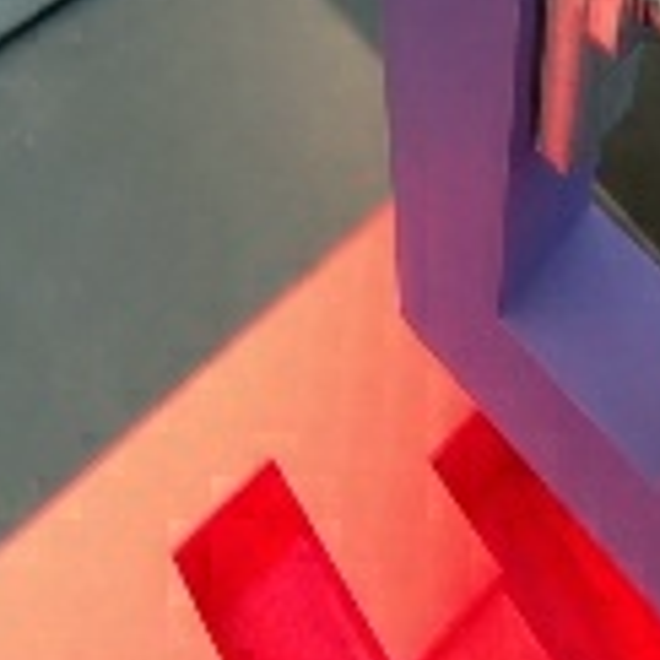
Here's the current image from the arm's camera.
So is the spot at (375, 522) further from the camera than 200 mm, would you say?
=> yes
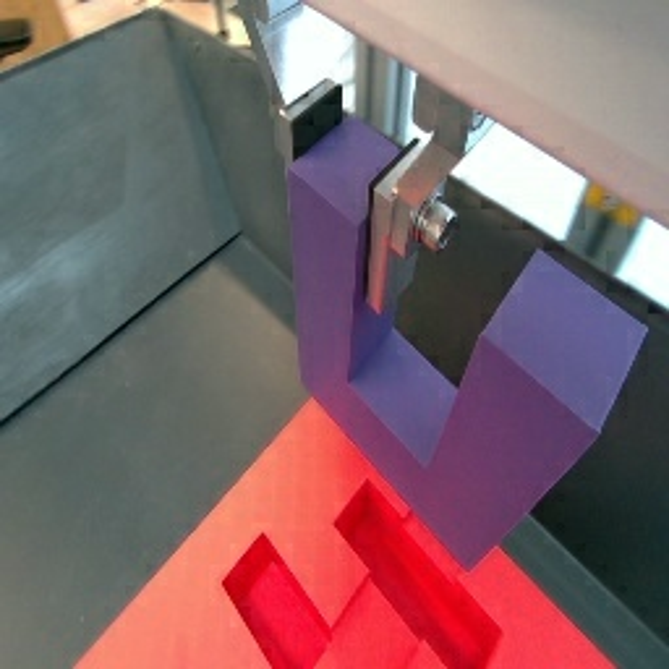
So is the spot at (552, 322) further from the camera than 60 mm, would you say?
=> yes
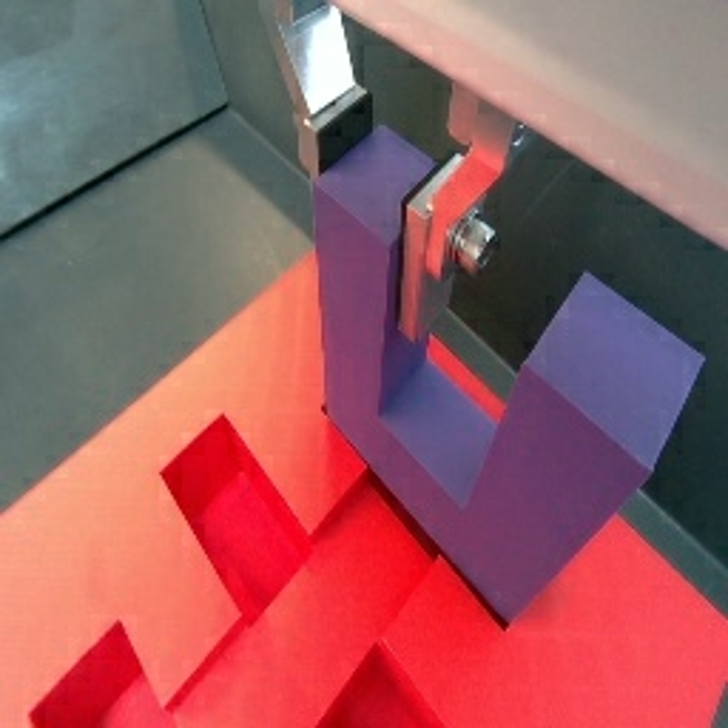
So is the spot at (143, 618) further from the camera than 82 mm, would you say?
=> yes
